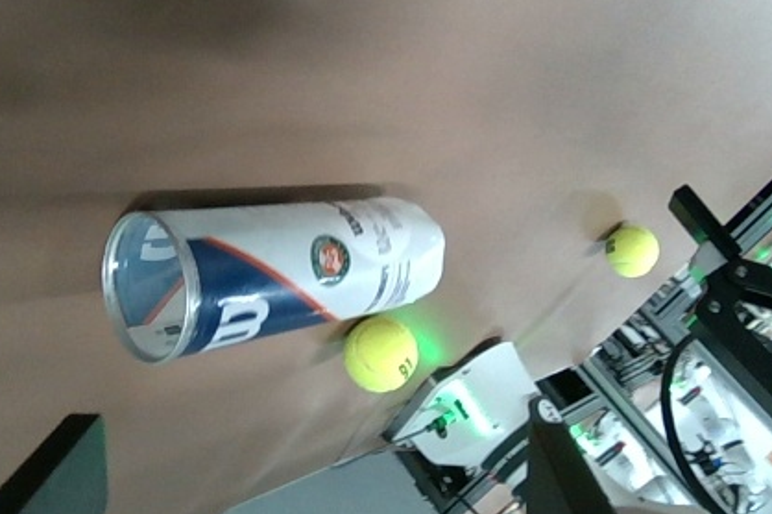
gripper-frame in-plane fingertip move to the can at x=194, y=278: left: 6.5 cm, up: 0.9 cm
depth at the can: 32.0 cm
